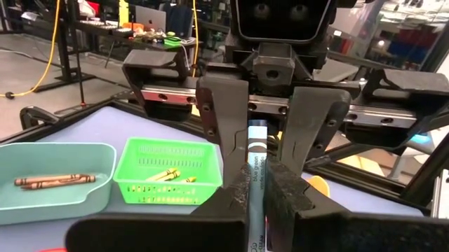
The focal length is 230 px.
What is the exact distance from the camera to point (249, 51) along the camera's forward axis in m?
0.134

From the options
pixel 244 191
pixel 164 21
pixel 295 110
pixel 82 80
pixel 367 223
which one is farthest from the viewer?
pixel 82 80

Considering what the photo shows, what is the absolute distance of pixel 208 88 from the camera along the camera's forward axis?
4.95 inches

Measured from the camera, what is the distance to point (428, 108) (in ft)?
0.418

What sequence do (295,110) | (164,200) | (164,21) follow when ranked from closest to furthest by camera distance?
(295,110) < (164,200) < (164,21)

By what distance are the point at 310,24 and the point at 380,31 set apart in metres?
3.729

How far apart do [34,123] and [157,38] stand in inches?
69.48

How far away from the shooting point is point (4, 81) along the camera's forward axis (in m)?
2.334

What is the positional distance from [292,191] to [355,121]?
0.096 metres

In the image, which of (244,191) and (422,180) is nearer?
(244,191)

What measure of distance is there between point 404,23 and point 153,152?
3.778m

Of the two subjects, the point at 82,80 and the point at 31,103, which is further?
the point at 82,80

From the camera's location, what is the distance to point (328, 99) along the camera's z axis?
11.9 centimetres

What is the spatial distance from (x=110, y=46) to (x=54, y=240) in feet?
12.505

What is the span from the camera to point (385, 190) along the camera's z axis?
0.480 meters

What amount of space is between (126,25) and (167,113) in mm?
2242

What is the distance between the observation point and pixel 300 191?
70 mm

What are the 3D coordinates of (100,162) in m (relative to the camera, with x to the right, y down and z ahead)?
(-0.204, 0.056, 0.365)

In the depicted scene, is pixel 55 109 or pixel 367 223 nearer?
pixel 367 223

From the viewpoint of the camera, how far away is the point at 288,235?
2.43 inches

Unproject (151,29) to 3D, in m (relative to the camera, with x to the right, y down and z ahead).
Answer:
(-0.695, -0.909, 2.083)

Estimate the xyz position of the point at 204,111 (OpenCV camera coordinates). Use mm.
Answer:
(-13, -10, 136)

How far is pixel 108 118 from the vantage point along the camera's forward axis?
0.527 metres
